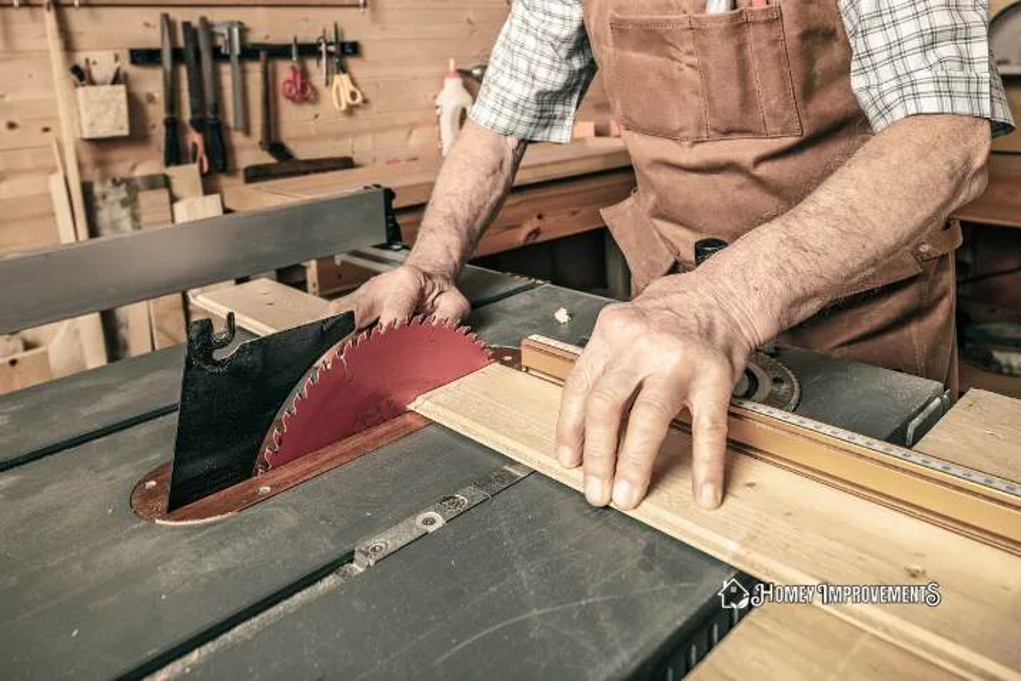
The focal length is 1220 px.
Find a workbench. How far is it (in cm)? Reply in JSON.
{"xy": [521, 218], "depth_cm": 245.2}
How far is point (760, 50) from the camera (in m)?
1.590
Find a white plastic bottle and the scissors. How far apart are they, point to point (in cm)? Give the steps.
White plastic bottle: pixel (452, 108), depth ≈ 264.6 cm
Scissors: pixel (342, 79), depth ≈ 252.3 cm
Gap in the image plane ≈ 22.4 cm
Depth gap = 264.6 − 252.3 = 12.3 cm
Distance = √(gap in the image plane² + depth gap²) = √(22.4² + 12.3²) = 25.6 cm
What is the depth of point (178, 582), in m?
1.233
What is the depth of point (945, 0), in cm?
142.6
